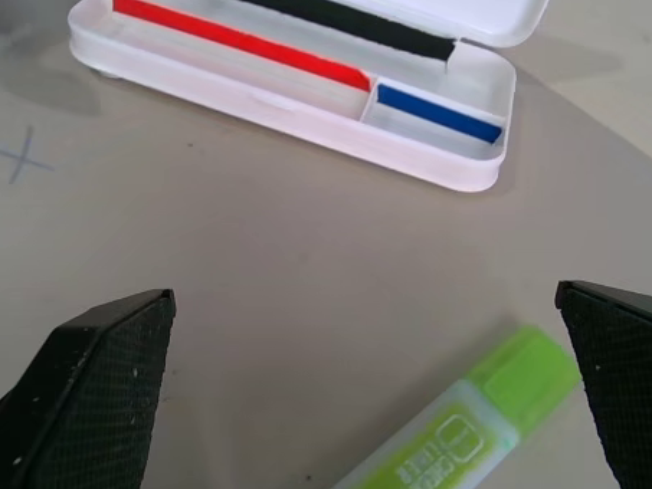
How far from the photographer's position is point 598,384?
0.090m

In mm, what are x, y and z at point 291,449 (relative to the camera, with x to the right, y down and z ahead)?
(-10, 58, 159)

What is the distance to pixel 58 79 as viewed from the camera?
22.9 centimetres

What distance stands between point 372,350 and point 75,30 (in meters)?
0.170

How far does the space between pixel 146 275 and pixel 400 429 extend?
9.3cm

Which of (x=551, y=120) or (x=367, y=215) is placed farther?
(x=551, y=120)

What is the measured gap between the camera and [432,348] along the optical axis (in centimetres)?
18.5

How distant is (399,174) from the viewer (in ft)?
0.756

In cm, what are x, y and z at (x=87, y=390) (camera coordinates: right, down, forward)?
(-2.9, 1.8, 6.8)

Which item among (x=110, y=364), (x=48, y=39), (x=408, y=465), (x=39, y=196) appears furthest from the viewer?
(x=48, y=39)

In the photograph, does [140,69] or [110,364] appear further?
[140,69]

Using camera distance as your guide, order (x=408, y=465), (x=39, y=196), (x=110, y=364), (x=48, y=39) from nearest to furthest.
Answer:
(x=110, y=364) → (x=408, y=465) → (x=39, y=196) → (x=48, y=39)

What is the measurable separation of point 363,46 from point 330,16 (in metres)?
0.022

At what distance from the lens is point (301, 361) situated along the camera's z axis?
0.175 metres

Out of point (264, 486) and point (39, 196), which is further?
point (39, 196)

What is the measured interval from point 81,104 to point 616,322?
20.8 centimetres

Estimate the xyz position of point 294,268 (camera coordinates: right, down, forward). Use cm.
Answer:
(-1.1, 0.8, 19.4)

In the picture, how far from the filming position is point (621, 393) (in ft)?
0.271

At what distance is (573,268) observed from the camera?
0.214 m

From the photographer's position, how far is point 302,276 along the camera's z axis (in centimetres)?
19.3

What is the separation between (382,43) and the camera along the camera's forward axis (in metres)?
0.279

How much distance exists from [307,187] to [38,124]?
0.342ft

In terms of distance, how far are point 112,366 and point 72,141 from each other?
0.160m
